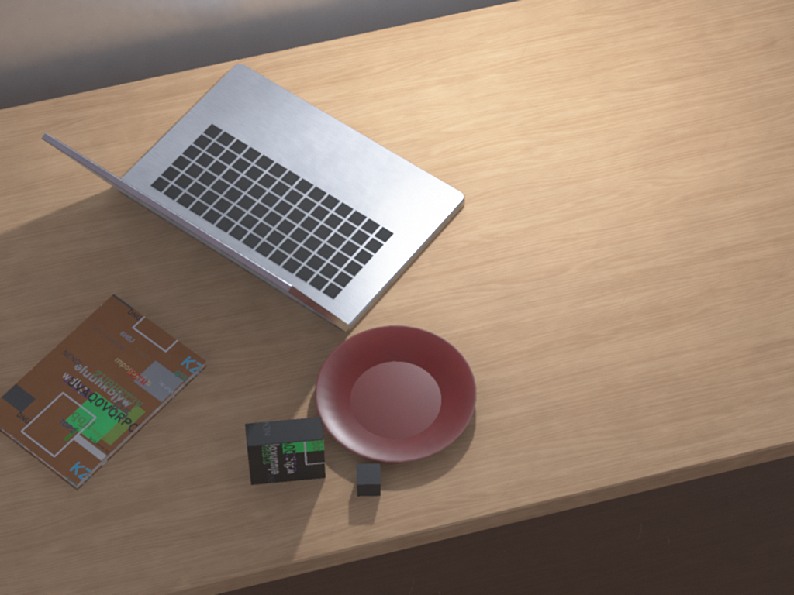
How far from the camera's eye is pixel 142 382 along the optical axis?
2.74 metres

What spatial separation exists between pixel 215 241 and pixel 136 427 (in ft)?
0.77

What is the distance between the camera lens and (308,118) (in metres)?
2.94

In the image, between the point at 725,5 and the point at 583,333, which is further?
the point at 725,5

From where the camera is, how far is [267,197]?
9.435 feet

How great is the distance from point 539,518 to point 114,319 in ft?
3.39

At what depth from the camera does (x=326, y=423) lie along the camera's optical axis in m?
2.70

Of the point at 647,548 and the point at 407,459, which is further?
the point at 647,548

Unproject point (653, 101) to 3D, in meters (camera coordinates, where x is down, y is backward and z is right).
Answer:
(-0.229, -2.967, 0.299)

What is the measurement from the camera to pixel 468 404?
2714mm

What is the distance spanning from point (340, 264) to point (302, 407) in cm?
18.3

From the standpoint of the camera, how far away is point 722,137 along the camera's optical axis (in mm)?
2937

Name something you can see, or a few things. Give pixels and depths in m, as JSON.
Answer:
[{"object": "laptop", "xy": [288, 195], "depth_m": 2.877}, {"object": "block", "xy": [368, 479], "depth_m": 2.653}]

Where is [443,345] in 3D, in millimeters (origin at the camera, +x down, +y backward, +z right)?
(53, -2756, 50)

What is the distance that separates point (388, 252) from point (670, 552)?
957mm

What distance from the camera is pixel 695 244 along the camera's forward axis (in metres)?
2.85

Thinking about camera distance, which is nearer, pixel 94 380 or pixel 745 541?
pixel 94 380

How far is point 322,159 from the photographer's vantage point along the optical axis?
2908 millimetres
